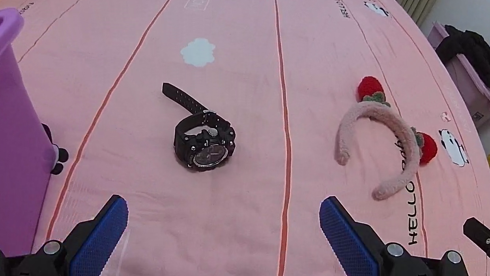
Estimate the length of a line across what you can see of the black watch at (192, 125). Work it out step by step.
True size ≈ 5.9 cm
Edges: (174, 129), (224, 119)
Size in the image = √((224 − 174)² + (129 − 119)²) = 51 px
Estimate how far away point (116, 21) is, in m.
0.424
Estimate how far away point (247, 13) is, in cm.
49.2
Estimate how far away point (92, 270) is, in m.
0.069
